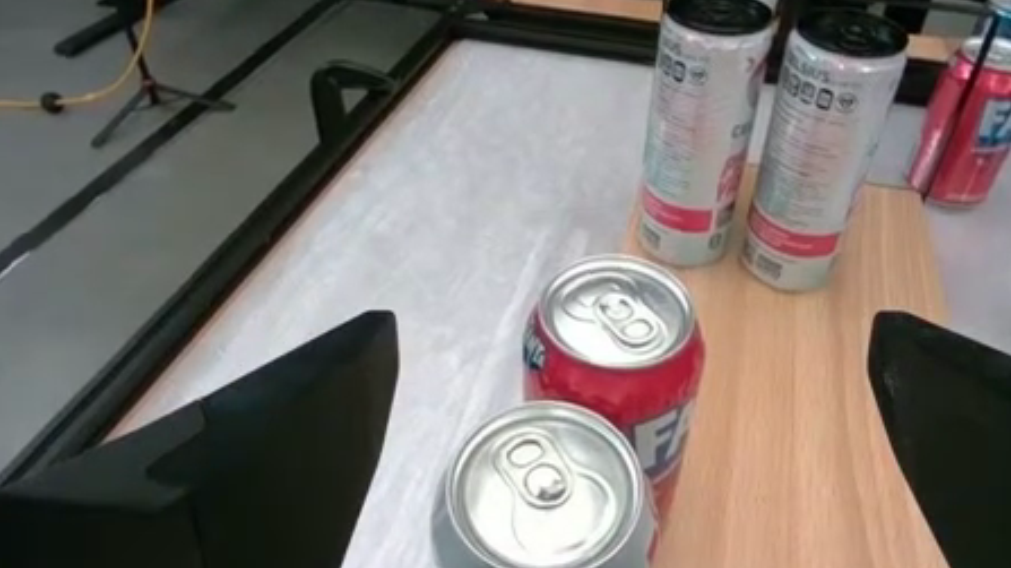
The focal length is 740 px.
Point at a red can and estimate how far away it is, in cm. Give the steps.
Position in the image: (611, 338)
Edges: (526, 360), (694, 399)
Size in pixels = sqrt((694 - 526)^2 + (399 - 360)^2) = 172 px
Physical size ≈ 5.9 cm
Distance = focal length * physical size / size in pixels = 740 * 5.9 / 172 = 25.4 cm
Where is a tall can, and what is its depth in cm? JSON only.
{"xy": [842, 66], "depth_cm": 34.0}
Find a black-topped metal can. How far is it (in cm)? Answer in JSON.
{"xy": [718, 28], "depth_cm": 36.0}
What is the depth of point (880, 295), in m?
0.44
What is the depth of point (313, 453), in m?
0.08
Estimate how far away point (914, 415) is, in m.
0.09
